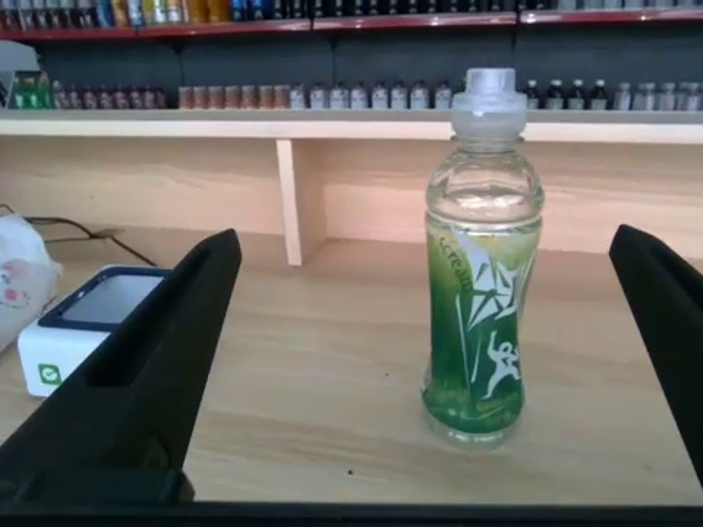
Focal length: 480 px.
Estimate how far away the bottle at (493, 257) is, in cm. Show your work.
True span ≈ 5.9 cm
Edge pixels: (428, 256), (532, 259)
Span in the image = √((532 − 428)² + (259 − 256)²) = 104 px
Depth = focal length × true span ÷ span in the image = 480 × 5.9 ÷ 104 = 27.2 cm
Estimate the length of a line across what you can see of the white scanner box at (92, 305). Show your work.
True span ≈ 12.4 cm
Edge pixels: (24, 374), (131, 267)
Span in the image = √((131 − 24)² + (374 − 267)²) = 151 px
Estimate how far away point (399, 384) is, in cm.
43.8
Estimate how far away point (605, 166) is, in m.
0.612
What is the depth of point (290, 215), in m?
0.618
